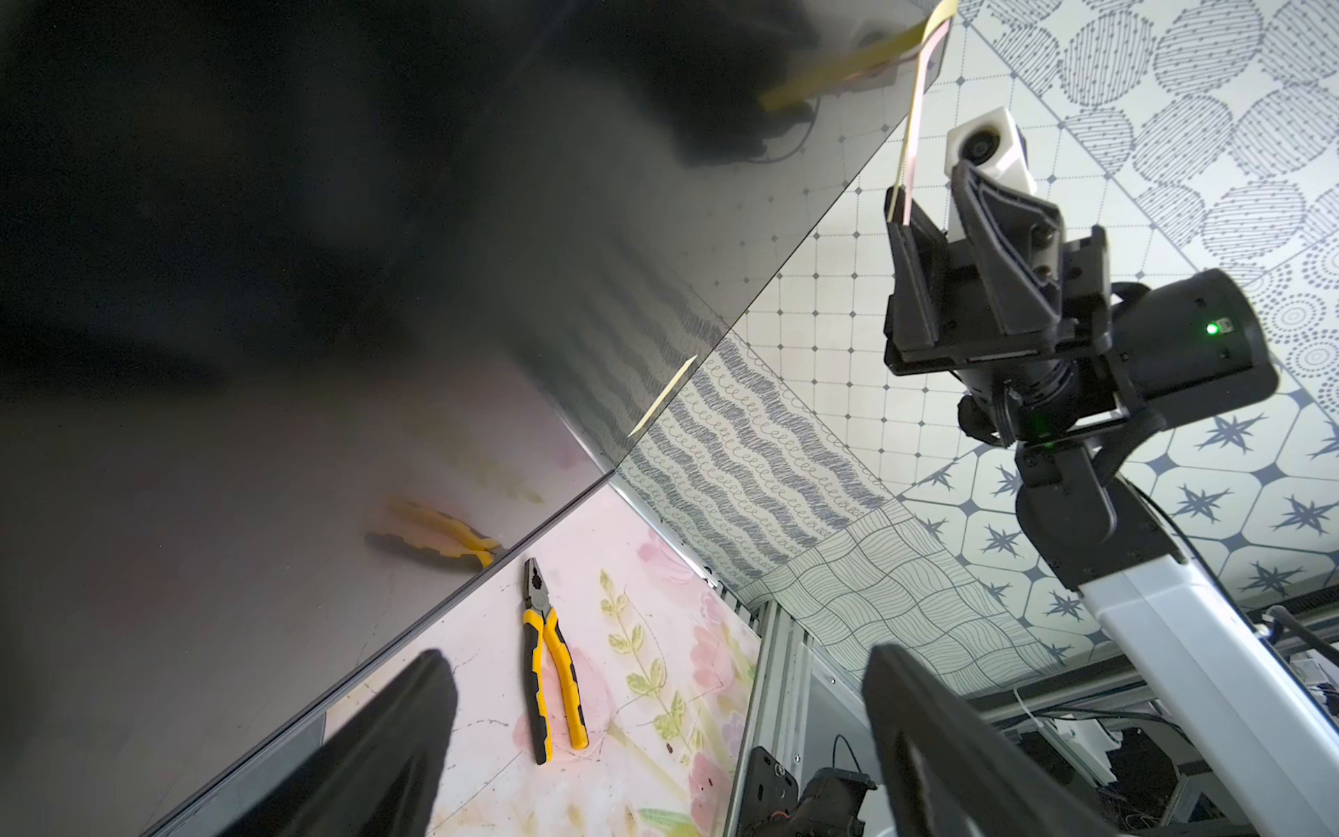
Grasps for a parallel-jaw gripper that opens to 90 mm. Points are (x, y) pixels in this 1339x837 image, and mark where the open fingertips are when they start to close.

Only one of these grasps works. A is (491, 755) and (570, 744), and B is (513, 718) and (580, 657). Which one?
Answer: B

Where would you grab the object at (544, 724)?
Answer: [[508, 672], [577, 649]]

